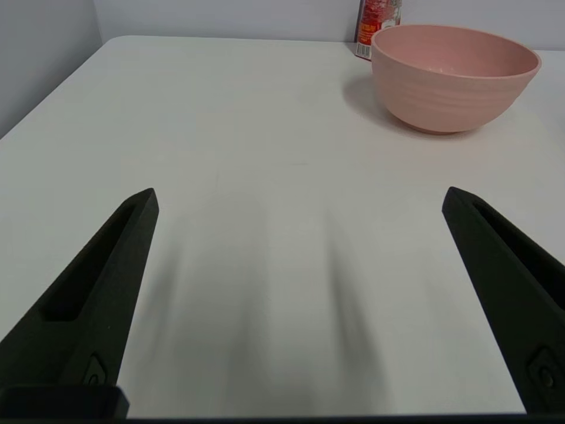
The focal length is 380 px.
The depth of the point at [206, 169] is 31.6 cm.
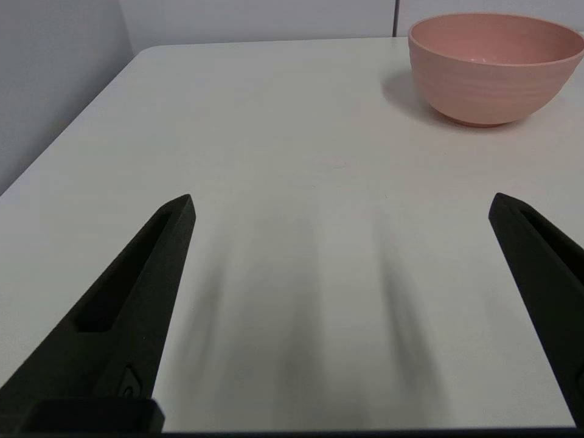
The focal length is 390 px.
The depth of the point at [3, 297] is 24.5 cm.
